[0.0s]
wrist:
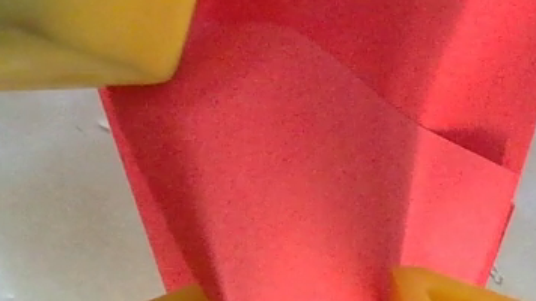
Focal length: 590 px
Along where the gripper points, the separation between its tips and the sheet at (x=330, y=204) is 1 centimeter.
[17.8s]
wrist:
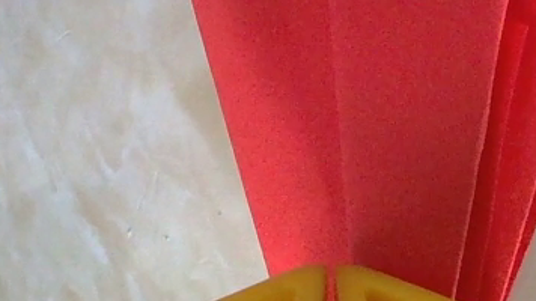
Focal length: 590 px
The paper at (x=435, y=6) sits 5 centimeters from the gripper's fingertips.
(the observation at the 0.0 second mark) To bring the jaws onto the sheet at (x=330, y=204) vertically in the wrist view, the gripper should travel 1 centimeter up.
